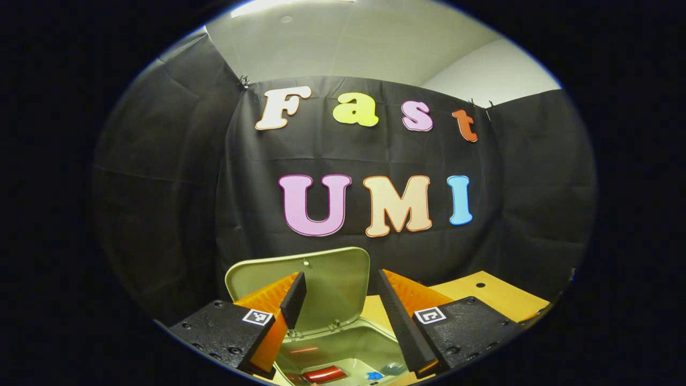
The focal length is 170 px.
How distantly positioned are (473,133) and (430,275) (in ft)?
3.18

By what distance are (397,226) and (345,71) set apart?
191.2cm

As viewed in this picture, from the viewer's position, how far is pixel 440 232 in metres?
0.71

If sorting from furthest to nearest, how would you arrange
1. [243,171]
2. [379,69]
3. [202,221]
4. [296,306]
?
[379,69], [243,171], [202,221], [296,306]

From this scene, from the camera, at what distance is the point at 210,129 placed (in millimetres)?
476

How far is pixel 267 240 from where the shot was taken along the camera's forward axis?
66.5 centimetres

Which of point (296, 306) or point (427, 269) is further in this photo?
point (427, 269)

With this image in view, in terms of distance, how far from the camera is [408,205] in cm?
71.3

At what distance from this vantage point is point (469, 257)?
0.71 metres

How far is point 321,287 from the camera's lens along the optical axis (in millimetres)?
170

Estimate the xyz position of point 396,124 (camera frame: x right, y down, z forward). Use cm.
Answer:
(26.1, -39.2, 72.7)

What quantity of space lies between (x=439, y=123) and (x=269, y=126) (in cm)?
86.8

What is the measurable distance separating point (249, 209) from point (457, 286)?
3.614 ft

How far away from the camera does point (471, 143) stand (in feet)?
2.43

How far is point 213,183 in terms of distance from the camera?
0.56 meters

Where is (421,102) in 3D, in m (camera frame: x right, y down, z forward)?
(0.439, -0.593, 0.739)
